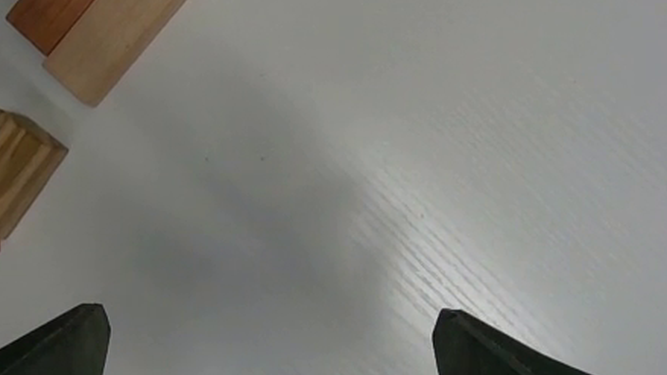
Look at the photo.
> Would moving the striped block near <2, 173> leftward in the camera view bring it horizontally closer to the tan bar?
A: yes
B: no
B
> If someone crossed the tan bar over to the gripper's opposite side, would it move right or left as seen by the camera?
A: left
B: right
B
